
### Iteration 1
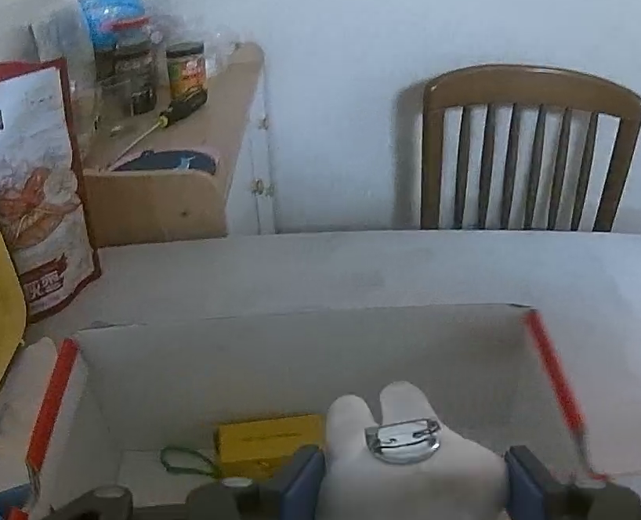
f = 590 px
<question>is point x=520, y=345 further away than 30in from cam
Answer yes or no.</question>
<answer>No.</answer>
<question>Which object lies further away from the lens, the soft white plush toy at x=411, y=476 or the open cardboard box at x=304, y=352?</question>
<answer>The open cardboard box.</answer>

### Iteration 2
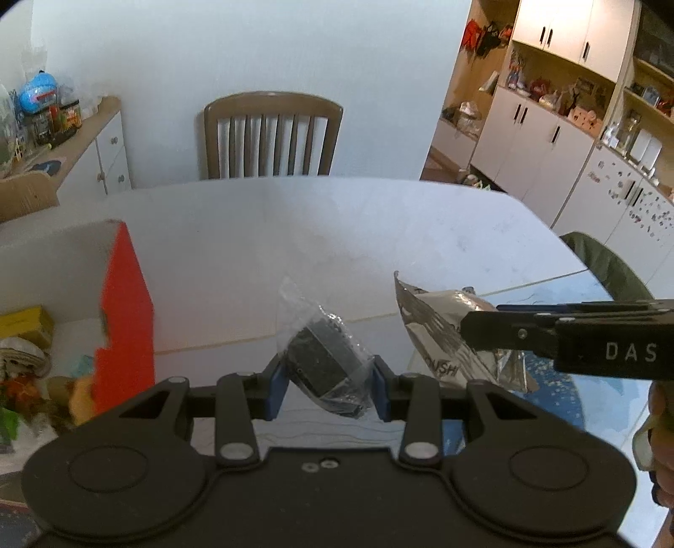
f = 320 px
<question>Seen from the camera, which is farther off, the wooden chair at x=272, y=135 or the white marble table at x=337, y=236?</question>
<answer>The wooden chair.</answer>
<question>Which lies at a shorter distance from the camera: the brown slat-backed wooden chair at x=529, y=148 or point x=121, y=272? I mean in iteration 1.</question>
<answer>Point x=121, y=272.</answer>
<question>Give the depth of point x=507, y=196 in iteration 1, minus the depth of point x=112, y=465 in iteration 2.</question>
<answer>44.2in.</answer>
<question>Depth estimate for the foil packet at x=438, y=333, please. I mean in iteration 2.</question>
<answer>Approx. 6.5in.</answer>
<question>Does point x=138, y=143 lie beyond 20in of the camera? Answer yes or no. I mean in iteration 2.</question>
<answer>Yes.</answer>
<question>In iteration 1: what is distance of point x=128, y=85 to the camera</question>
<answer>Approx. 32.6in.</answer>
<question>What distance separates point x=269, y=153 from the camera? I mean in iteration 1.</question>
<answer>Approx. 47.8in.</answer>
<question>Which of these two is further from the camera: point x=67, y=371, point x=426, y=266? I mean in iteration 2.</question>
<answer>Point x=426, y=266.</answer>
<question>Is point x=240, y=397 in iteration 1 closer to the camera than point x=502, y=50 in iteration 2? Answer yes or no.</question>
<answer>Yes.</answer>
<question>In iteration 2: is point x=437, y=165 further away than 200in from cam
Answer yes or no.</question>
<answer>No.</answer>
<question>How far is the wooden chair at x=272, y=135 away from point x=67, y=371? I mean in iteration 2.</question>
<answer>Approx. 38.2in.</answer>
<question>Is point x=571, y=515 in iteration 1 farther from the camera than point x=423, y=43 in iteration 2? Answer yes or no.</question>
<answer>No.</answer>
